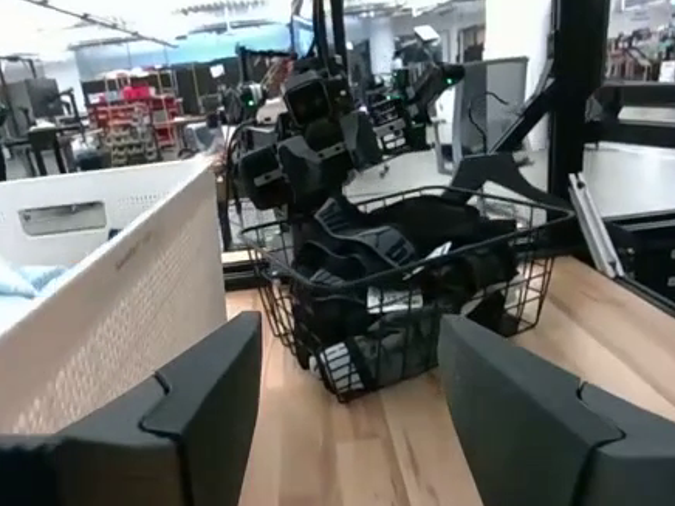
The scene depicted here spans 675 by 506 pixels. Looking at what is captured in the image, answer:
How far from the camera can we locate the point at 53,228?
43.6 cm

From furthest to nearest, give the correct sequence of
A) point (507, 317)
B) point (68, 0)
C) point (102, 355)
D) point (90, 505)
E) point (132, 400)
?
1. point (68, 0)
2. point (507, 317)
3. point (102, 355)
4. point (132, 400)
5. point (90, 505)

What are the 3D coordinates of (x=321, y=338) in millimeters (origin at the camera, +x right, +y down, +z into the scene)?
(-15, 74, 435)

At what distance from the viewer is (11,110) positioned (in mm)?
4583

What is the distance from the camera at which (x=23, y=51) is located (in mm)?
4531

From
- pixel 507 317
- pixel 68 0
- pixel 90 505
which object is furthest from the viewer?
pixel 68 0

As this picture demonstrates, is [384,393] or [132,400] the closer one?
[132,400]

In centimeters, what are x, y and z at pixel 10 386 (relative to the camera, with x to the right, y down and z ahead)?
(-9.0, 3.7, 13.2)

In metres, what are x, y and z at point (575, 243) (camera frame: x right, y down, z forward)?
(0.331, -0.013, 0.721)

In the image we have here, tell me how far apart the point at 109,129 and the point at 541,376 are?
5.312 m

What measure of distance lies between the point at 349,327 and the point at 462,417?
34.2 cm

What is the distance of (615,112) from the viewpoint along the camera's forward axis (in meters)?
0.767

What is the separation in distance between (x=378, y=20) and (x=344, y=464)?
188.58 inches

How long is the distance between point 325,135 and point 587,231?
0.396 m

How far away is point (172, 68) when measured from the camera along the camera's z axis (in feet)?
15.423

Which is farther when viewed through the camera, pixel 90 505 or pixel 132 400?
pixel 132 400

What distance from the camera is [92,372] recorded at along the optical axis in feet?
0.600

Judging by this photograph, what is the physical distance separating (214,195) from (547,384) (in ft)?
1.212

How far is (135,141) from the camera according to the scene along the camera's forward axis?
477.8cm

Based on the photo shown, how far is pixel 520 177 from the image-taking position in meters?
0.708

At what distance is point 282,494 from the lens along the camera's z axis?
0.348 meters

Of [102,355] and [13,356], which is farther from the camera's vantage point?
[102,355]

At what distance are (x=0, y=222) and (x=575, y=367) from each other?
0.536m
